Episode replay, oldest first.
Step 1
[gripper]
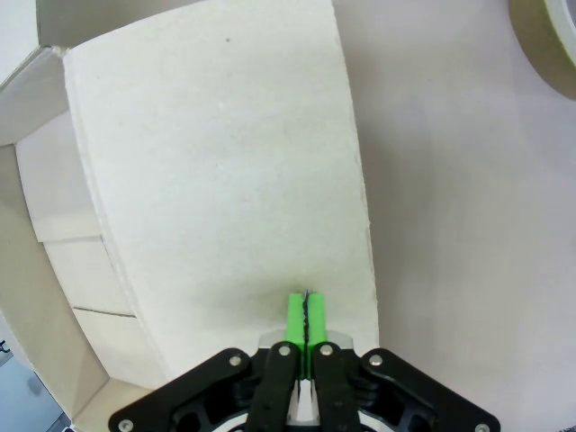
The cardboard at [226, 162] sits 0.115 m from the camera.
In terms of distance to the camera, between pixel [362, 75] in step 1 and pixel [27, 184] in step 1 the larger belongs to pixel [27, 184] in step 1.
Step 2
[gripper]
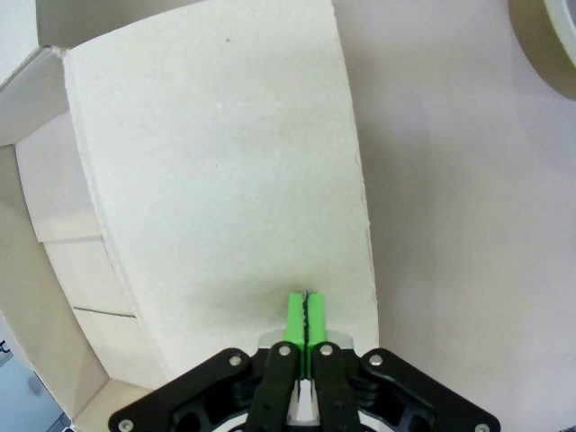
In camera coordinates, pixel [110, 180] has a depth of 0.124 m.
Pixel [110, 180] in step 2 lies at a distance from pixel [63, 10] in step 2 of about 0.101 m.
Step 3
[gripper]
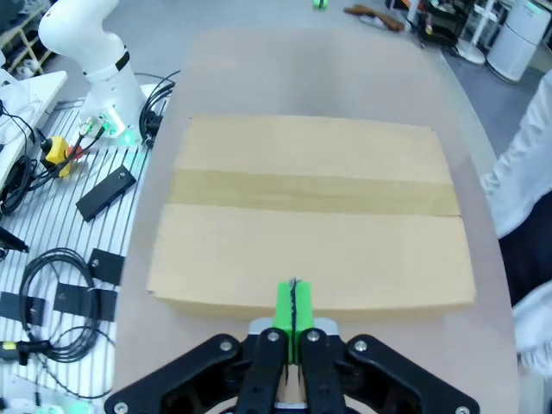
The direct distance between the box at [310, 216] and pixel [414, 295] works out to 0.140 m.
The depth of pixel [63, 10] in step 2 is 0.110 m.
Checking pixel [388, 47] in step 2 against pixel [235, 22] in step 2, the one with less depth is pixel [235, 22] in step 2.
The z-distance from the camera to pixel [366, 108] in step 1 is 0.186 m.
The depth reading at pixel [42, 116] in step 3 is 0.725 m.
